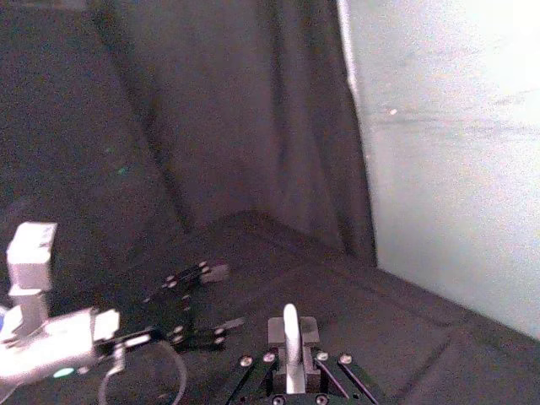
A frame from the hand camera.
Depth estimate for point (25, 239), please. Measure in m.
I'd say 0.251 m.

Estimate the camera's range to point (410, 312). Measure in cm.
About 43.5 cm from the camera.

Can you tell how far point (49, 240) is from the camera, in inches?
The camera is 10.2 in from point (49, 240).

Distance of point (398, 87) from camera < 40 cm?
Nope.

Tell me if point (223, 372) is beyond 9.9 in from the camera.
Yep.

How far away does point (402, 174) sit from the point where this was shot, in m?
Depth: 0.794 m.

